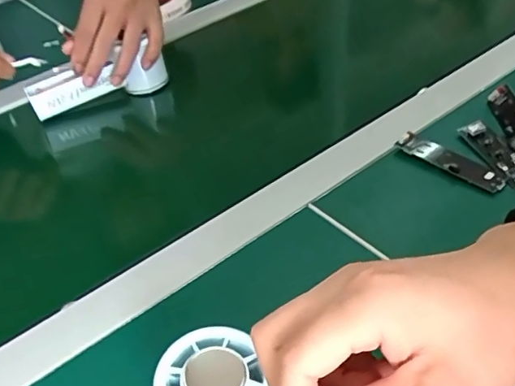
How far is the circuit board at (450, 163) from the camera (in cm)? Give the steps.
Edge pixels: (402, 139), (504, 187)
Actual span ≈ 9.4 cm
Apparent span = √((504 − 402)² + (187 − 139)²) = 113 px
Focal length ≈ 510 px
Distance from the camera = focal length × actual span ÷ apparent span = 510 × 9.4 ÷ 113 = 42.4 cm
